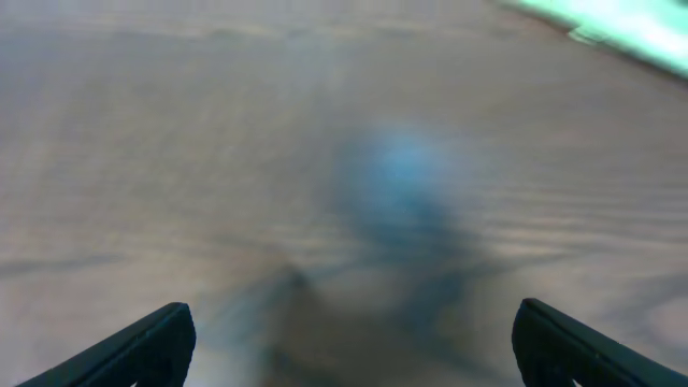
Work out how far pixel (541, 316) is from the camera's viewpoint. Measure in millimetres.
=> Pixel (541, 316) sits about 81 mm away.
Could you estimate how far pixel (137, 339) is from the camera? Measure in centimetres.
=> That's 7.3 cm.
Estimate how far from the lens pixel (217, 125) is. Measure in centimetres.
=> Looks like 23.2 cm.
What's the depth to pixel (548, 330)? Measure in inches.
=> Roughly 2.9 in from the viewpoint.
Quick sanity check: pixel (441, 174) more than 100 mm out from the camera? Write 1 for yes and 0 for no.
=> 1
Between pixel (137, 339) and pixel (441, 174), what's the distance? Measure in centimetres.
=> It's about 18.1 cm.
